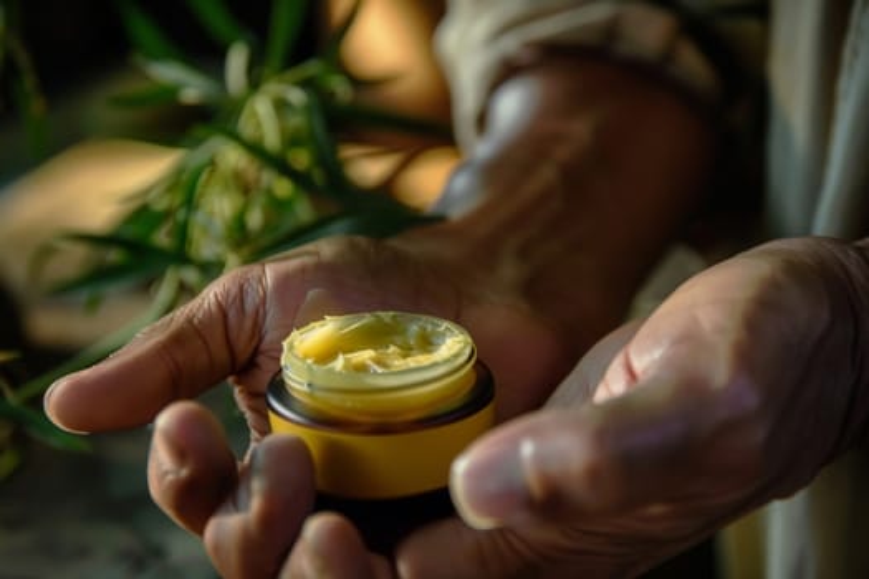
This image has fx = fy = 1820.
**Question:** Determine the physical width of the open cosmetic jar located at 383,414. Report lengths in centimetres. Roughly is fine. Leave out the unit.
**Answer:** 5

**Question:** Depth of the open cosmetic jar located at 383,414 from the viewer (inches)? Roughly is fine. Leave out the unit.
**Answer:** 17

